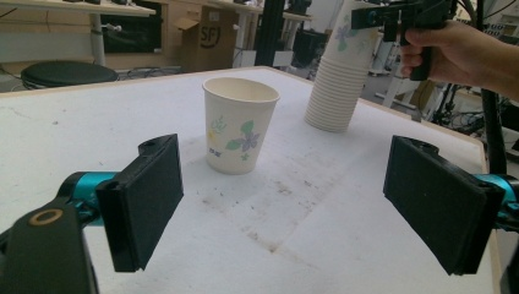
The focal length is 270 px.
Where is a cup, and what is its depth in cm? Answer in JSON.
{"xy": [235, 146], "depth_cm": 24.7}
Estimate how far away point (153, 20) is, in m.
2.481
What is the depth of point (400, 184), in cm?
9.6
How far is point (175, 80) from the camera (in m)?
0.494
